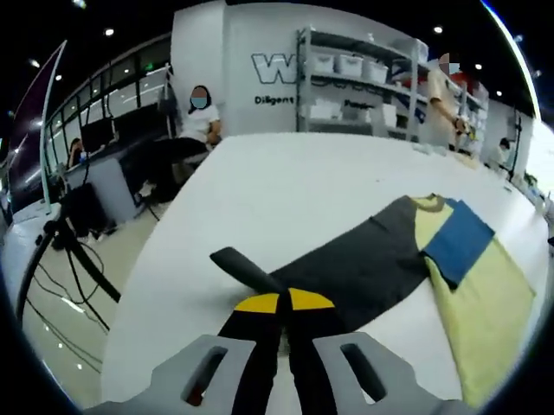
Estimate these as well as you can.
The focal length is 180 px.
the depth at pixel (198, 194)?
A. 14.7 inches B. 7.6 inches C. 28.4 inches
A
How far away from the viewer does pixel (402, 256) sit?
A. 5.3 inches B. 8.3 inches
B
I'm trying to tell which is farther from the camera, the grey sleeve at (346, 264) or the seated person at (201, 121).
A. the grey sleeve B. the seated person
B
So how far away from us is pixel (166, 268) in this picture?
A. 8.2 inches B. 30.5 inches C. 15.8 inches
A
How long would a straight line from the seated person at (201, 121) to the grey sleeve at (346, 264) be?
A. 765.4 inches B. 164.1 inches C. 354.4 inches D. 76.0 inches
D
